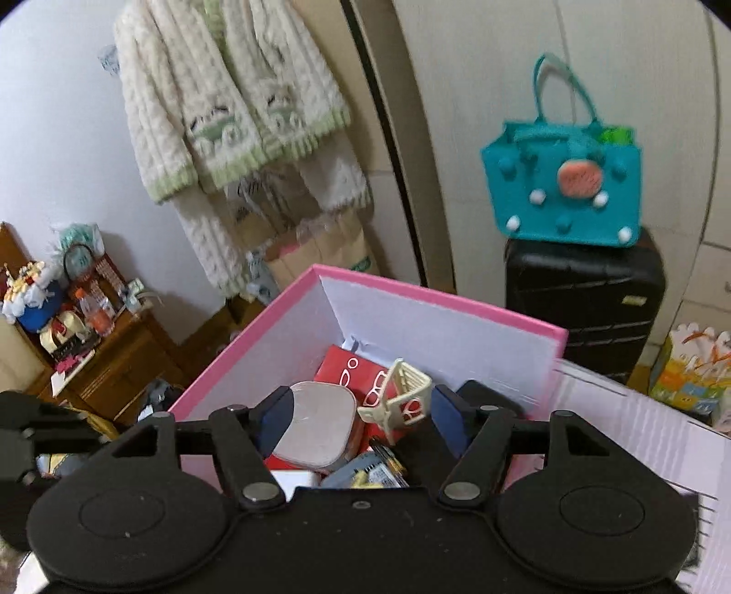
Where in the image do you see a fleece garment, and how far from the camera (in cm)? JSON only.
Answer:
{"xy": [228, 114], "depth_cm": 65.3}

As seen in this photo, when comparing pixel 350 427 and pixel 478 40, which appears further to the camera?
pixel 478 40

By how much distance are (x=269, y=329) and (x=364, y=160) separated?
92.2cm

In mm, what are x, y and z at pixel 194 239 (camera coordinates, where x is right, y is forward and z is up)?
(-442, 809, 206)

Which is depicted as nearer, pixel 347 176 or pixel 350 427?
pixel 350 427

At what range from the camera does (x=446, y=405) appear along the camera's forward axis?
111 millimetres

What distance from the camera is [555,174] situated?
1.589ft

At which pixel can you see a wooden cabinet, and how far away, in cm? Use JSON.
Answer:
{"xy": [105, 356], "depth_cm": 85.3}

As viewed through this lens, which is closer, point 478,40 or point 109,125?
point 478,40

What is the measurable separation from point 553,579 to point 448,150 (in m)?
0.85

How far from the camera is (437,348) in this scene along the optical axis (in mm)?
259

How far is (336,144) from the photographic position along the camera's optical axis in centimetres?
94.6

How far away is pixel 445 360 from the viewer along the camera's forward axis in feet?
0.86

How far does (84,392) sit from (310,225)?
0.95 meters

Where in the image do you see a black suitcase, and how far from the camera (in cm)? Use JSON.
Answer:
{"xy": [585, 301], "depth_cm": 56.5}

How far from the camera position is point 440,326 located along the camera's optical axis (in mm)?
240

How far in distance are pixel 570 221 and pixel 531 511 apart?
0.64m

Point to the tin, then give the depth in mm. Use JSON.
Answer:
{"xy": [315, 429], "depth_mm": 255}

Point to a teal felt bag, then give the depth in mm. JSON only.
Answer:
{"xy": [567, 191], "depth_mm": 471}

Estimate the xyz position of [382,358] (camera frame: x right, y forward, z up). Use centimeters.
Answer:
(2.0, 31.0, -3.9)

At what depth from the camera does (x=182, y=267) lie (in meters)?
1.31

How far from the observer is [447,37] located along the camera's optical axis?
526 mm
